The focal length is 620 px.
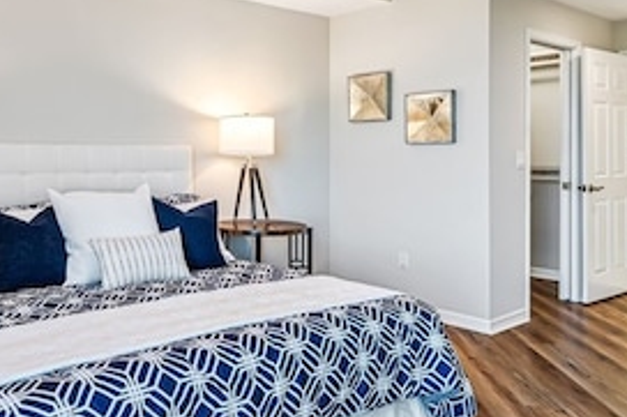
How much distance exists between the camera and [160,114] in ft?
13.5

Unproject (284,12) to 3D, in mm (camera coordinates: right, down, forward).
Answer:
(-260, -1570, 4888)

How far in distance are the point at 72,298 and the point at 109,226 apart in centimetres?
57

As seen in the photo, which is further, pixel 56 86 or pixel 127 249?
pixel 56 86

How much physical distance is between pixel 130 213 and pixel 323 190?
92.9 inches

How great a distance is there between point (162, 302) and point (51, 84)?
1.81 m

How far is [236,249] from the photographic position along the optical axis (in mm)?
4653

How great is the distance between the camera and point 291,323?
2.28 m

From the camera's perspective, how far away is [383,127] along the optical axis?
4958mm

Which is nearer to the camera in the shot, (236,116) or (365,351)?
(365,351)

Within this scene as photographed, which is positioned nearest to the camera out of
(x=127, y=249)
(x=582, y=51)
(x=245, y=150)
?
(x=127, y=249)

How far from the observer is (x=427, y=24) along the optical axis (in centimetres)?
467

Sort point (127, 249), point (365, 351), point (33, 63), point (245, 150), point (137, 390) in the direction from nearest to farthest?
point (137, 390) < point (365, 351) < point (127, 249) < point (33, 63) < point (245, 150)

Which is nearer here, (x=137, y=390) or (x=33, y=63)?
(x=137, y=390)

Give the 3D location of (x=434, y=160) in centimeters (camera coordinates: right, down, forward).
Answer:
(82, -37, 471)

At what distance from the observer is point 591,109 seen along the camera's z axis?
550 centimetres

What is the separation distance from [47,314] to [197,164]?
7.27ft

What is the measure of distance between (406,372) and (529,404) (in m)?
1.10

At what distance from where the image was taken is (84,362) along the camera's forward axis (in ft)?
5.83

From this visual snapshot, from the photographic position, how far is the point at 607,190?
5764 mm

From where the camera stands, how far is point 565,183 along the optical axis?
220 inches

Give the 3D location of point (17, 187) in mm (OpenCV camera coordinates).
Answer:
(-1710, -117, 3324)

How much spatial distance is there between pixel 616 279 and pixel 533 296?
728mm
